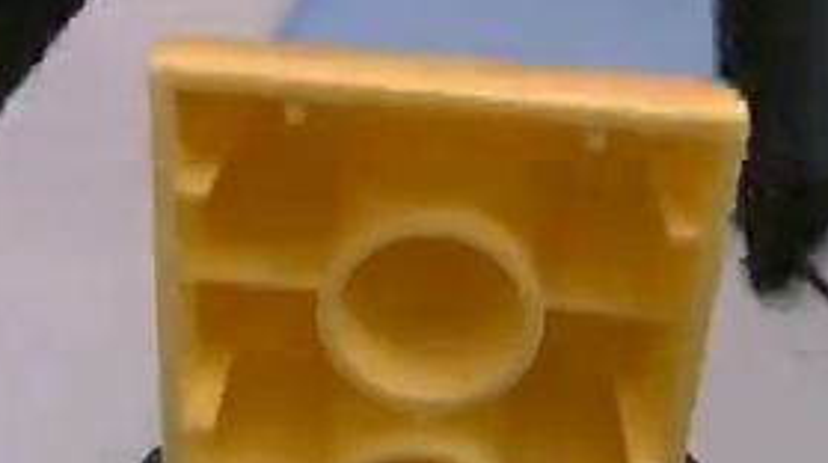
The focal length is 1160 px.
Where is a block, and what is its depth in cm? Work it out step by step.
Position in the image: (434, 271)
Endpoints: (161, 369), (690, 411)
Size in the image = √((690 - 161)² + (411 - 369)²) = 531 px
True size ≈ 3.2 cm
Distance = focal length · true size / size in the image = 1160 · 3.2 / 531 = 7.0 cm
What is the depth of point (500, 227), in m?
0.068
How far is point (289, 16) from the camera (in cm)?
72.0
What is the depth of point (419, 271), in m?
0.072
